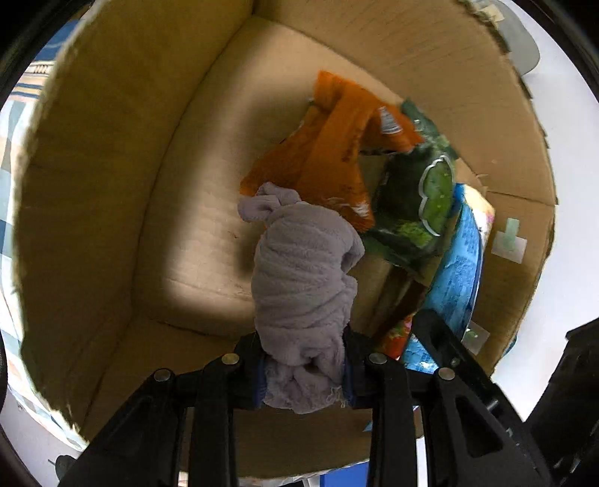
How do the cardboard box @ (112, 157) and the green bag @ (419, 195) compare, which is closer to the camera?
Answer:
cardboard box
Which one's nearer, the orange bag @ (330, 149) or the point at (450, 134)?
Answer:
orange bag @ (330, 149)
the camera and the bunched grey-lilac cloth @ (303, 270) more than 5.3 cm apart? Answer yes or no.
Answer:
Yes
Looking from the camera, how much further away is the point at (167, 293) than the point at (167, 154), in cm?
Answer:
2.8
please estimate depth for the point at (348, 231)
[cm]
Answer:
9.2
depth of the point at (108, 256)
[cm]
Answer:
8.7
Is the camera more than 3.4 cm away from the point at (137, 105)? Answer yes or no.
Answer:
Yes
